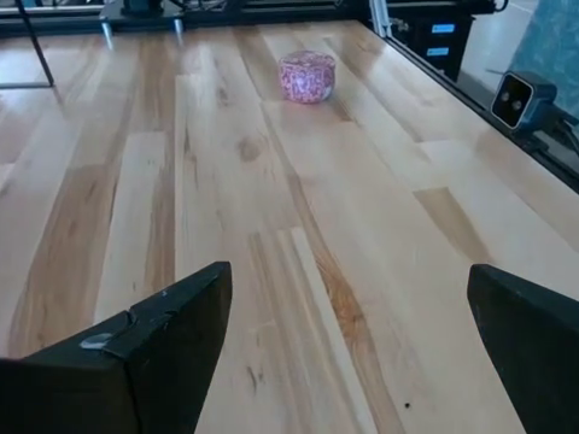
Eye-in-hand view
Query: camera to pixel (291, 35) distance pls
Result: about 623 mm
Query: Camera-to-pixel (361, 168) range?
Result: about 336 mm
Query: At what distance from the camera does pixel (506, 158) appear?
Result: about 346 mm
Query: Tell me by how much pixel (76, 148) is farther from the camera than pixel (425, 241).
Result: about 97 mm
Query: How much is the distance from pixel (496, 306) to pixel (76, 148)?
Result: about 374 mm
